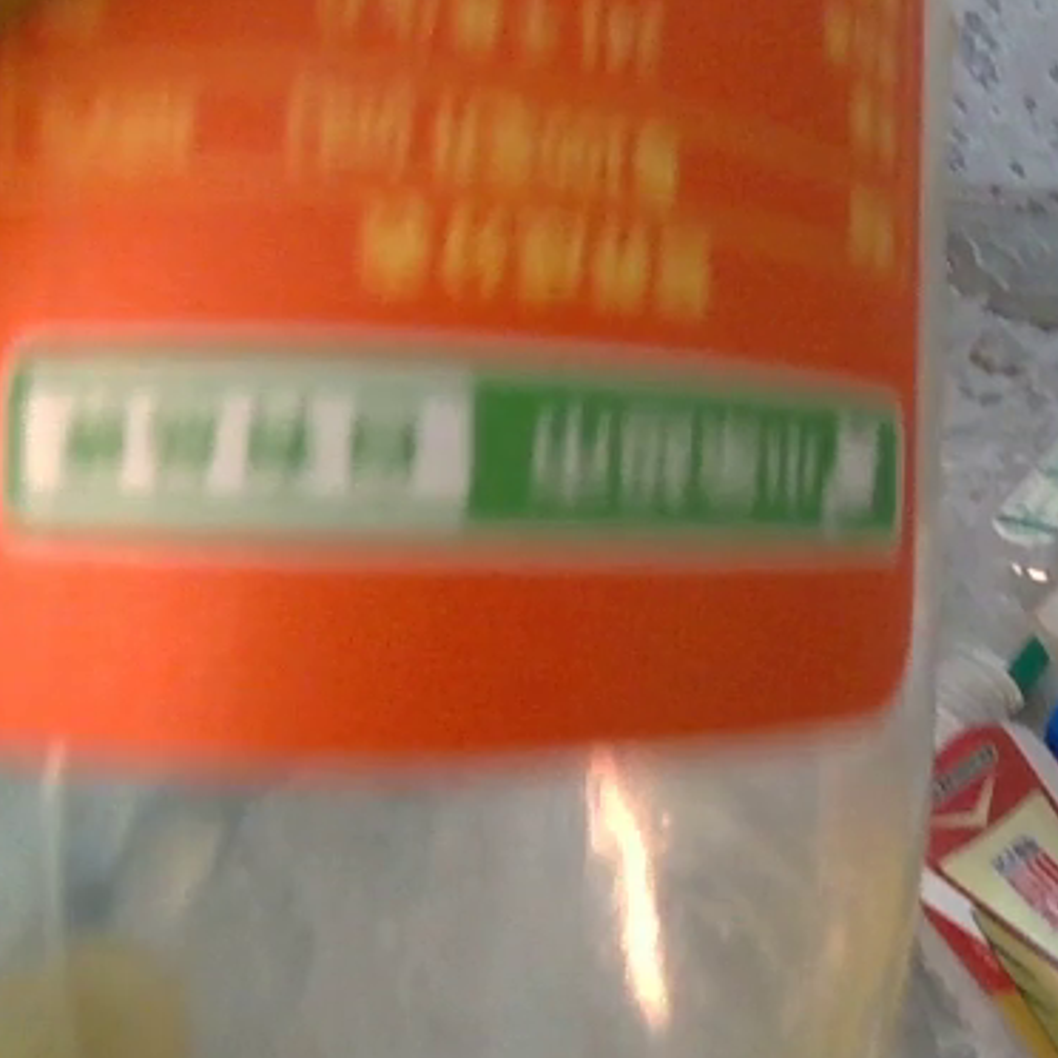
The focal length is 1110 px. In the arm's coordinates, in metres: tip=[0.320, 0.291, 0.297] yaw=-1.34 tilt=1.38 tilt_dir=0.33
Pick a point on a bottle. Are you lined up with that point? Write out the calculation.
Bottle: pixel (373, 447)
Going straight down, the gripper lands: below the picture
Error right in the picture ≈ 0.020 m
Error up in the picture ≈ -0.021 m (measured parallel to the ground, though from here the point appears above the landing spot)
Picture right, in the arm's axes = (cos(yaw), sin(yaw)) = (cos(-1.34), sin(-1.34)) = (0.229, -0.973)
Picture up, in the arm's axes = (-sin(yaw), cos(yaw)) = (0.973, 0.229)
Move = error right × picture right + error up × picture up = 0.020 × (0.229, -0.973) + (-0.021) × (0.973, 0.229) = (-0.016, -0.024) m
Target = tip + move = (0.320, 0.291) + (-0.016, -0.024) = (0.304, 0.267) m
Length of the move = √((-0.016)² + (-0.024)²) = 0.029 m
Lined up (within 0.02 m)? 0.029 ≥ 0.02, so no
